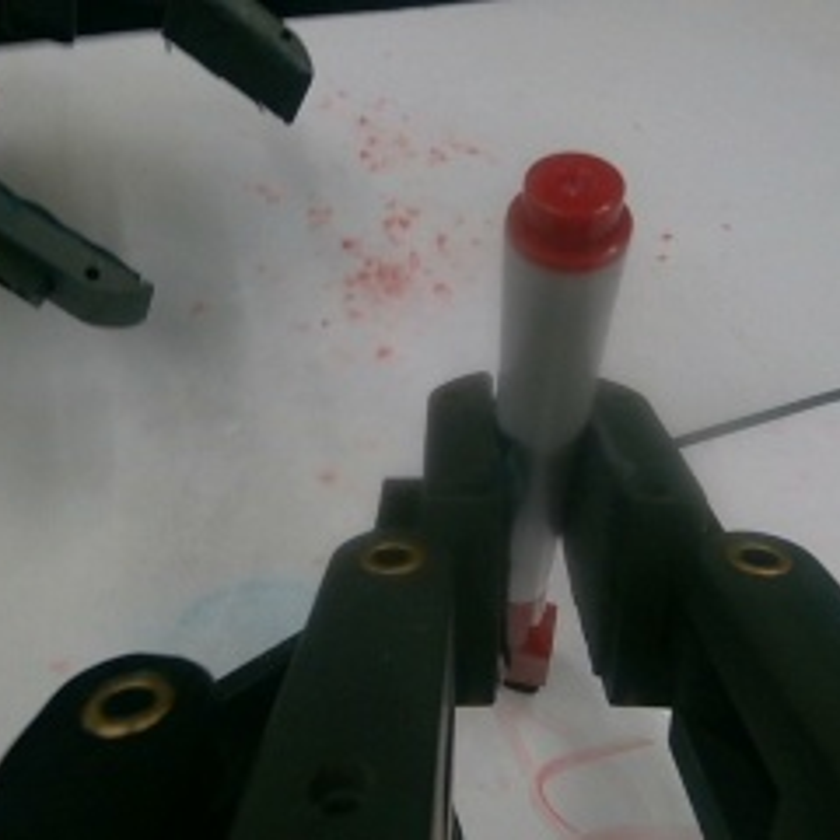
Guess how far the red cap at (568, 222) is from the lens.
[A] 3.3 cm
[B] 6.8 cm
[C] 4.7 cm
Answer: B
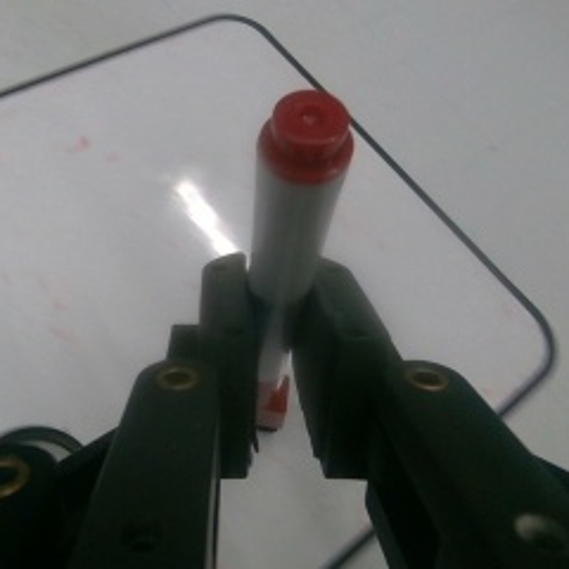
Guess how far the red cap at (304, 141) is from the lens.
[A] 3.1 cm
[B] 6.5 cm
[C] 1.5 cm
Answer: B
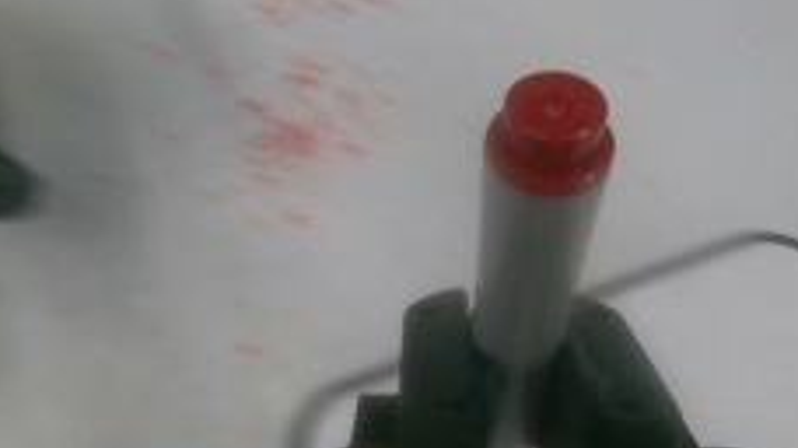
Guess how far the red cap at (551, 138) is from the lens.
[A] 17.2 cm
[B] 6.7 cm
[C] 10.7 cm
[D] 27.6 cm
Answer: B
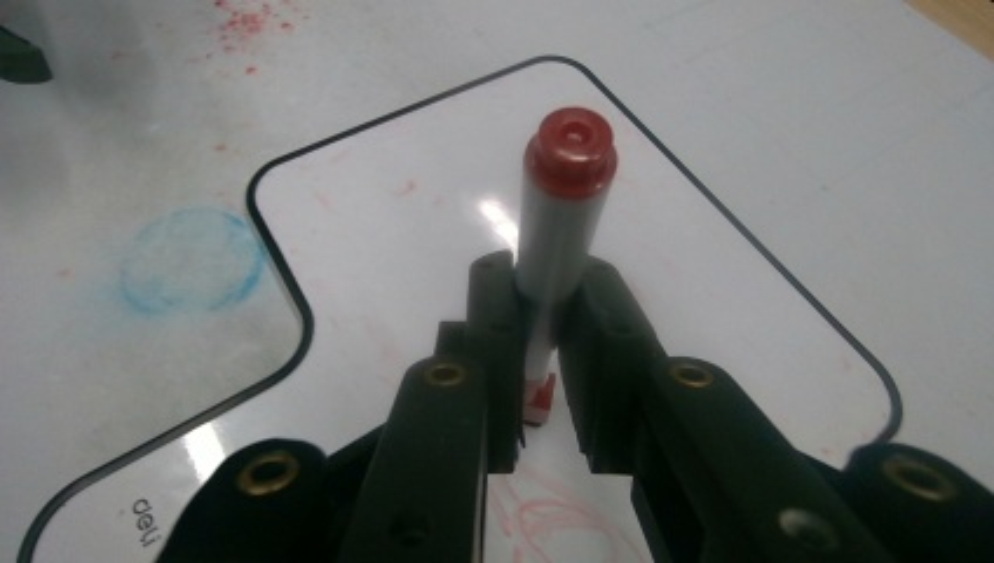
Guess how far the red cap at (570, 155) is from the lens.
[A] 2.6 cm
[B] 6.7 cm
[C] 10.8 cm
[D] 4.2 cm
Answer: B
